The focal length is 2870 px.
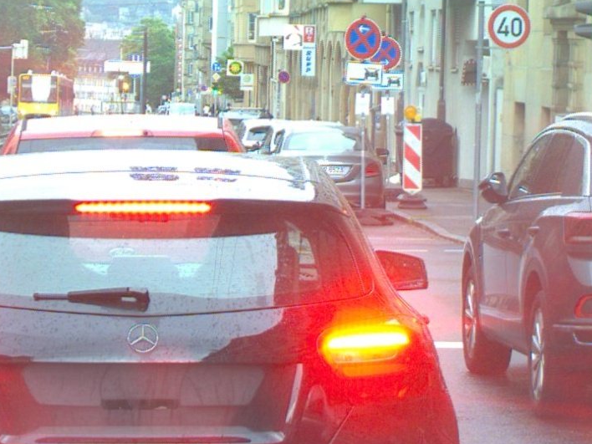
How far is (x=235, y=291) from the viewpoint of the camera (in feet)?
25.0

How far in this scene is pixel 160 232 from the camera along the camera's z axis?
25.3ft

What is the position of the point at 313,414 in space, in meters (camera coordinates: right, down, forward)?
(0.05, 0.51, 7.61)

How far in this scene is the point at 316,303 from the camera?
299 inches

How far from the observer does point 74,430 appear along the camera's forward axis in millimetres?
7562

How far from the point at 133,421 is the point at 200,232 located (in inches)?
21.9

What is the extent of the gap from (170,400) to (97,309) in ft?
1.02

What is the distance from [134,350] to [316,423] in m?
0.53

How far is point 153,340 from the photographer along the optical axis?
7552mm

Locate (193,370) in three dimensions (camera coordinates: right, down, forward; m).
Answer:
(-0.27, 0.39, 7.58)

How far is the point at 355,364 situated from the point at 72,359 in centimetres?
75

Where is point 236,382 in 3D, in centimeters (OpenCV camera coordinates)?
(-16, 42, 760)

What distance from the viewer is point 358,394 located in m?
7.60

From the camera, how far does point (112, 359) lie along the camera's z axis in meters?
7.59

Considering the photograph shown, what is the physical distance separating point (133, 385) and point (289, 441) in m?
0.46

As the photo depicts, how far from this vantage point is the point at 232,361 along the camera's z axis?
7.58 metres

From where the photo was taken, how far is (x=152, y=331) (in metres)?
7.56

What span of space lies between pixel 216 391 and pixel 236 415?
0.08 meters
